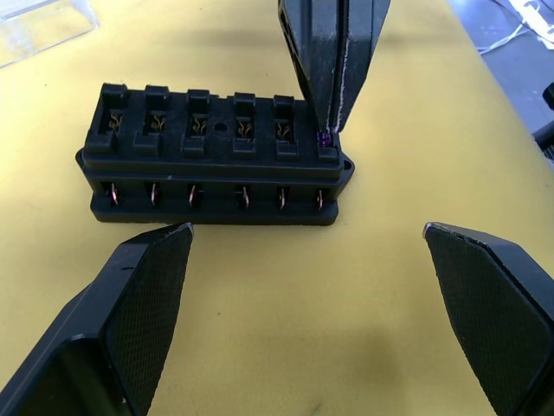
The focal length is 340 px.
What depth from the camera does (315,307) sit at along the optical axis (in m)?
0.108

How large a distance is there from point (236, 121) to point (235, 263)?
49mm

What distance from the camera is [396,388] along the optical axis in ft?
0.310

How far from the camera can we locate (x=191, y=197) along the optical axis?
0.115m

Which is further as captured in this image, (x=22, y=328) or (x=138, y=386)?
(x=22, y=328)

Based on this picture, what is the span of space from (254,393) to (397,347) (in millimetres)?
44

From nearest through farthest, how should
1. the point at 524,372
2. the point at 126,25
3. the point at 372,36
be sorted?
the point at 524,372
the point at 372,36
the point at 126,25

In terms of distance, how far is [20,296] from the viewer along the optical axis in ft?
0.336

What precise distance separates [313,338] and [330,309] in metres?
0.010

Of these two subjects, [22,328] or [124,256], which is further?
[22,328]

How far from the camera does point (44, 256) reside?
0.111m

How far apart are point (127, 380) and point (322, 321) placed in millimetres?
61

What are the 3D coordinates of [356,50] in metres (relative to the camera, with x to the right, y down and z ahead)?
(0.023, -0.044, 0.096)

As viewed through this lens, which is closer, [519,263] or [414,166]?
[519,263]

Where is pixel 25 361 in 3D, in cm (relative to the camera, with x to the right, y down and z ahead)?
(-3.9, 2.5, 5.2)

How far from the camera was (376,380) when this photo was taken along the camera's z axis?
0.096 meters

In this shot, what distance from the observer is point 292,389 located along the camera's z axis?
0.094 metres

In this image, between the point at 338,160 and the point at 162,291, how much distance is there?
6.5cm

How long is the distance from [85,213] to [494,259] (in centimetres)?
12.6

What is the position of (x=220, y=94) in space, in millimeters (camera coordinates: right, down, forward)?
(-25, -50, 153)

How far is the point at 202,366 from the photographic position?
0.095 meters

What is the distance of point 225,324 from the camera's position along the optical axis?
0.336 feet

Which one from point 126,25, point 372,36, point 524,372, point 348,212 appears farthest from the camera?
point 126,25
